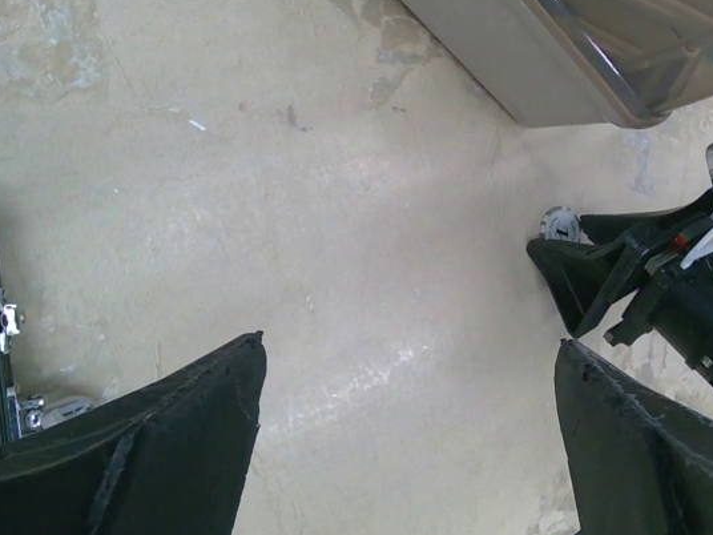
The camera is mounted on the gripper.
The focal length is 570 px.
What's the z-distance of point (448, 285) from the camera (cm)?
39.0
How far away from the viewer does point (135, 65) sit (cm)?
31.5
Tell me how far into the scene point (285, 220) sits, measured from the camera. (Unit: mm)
347
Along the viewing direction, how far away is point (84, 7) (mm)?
306
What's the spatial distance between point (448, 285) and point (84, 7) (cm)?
26.0
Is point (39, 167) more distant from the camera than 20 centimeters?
yes
